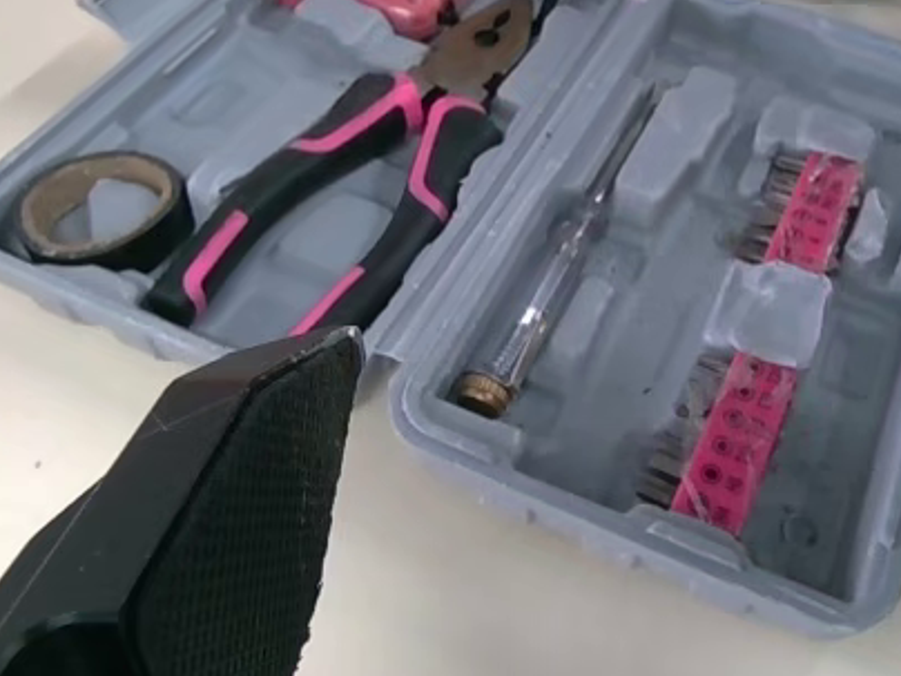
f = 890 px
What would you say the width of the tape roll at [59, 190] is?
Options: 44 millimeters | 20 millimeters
44 millimeters
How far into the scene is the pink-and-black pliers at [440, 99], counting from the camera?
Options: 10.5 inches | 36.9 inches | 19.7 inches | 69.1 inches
10.5 inches
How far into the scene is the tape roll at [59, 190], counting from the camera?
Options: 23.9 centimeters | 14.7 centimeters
23.9 centimeters
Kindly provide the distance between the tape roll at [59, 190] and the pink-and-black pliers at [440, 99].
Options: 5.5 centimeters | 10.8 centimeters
10.8 centimeters
